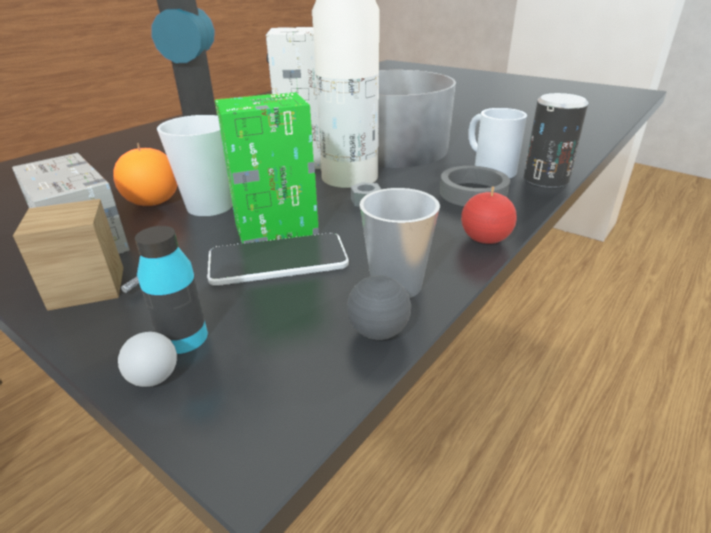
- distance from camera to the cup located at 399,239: 43.2 centimetres
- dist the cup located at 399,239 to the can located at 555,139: 36.2 centimetres
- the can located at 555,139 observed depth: 66.1 centimetres
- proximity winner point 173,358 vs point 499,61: point 173,358
